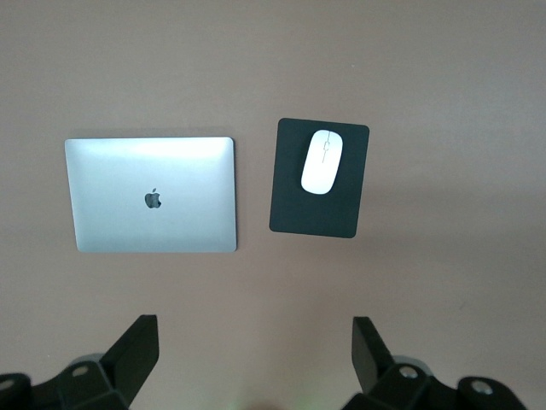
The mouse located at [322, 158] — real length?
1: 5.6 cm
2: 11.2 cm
2: 11.2 cm

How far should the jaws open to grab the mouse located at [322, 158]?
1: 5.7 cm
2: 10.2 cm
1: 5.7 cm

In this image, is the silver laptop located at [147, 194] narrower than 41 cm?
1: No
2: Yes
2: Yes

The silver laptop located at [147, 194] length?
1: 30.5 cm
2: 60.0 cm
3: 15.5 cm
1: 30.5 cm

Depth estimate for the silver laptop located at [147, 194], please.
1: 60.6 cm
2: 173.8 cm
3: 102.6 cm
1: 60.6 cm

